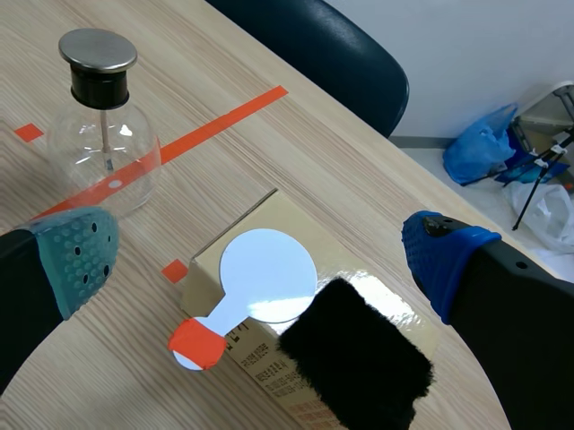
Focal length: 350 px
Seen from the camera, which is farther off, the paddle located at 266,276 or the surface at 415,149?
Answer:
surface at 415,149
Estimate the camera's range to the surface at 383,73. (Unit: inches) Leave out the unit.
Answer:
22.5
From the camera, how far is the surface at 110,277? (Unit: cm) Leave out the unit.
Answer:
31.1
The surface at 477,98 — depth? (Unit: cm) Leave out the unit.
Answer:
160.4
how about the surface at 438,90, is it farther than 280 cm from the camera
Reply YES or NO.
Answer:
NO
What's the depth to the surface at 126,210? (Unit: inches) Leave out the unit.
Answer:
13.2
